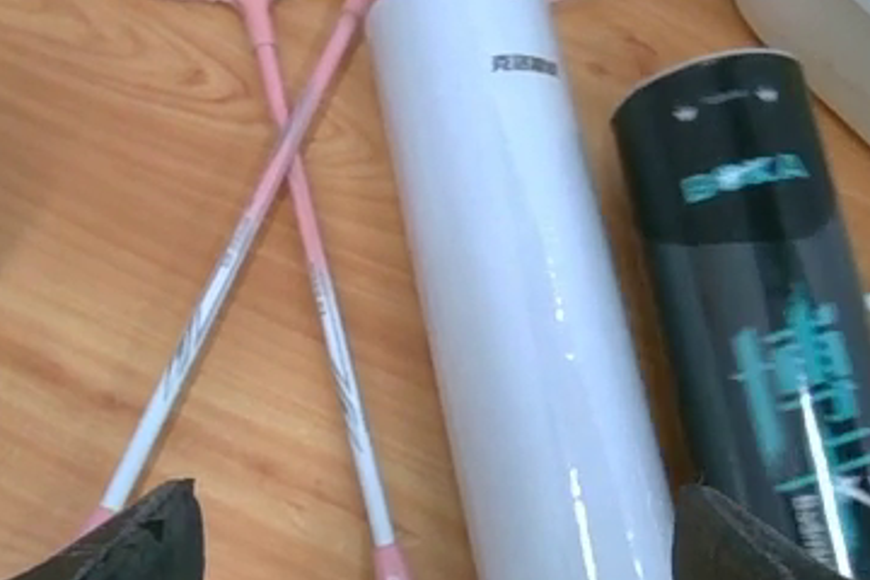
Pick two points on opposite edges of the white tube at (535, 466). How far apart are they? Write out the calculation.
Physical size ≈ 6.2 cm
Edge pixels: (460, 482), (656, 442)
Size in pixels = √((656 - 460)² + (482 - 442)²) = 200 px
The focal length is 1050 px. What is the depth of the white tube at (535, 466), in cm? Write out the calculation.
Depth = focal length · physical size / size in pixels = 1050 · 6.2 / 200 = 32.5 cm
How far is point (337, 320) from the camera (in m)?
0.354
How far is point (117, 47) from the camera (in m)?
0.375
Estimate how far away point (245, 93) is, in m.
0.381
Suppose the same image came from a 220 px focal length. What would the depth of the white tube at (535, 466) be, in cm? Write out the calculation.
Depth = focal length · physical size / size in pixels = 220 · 6.2 / 200 = 6.8 cm
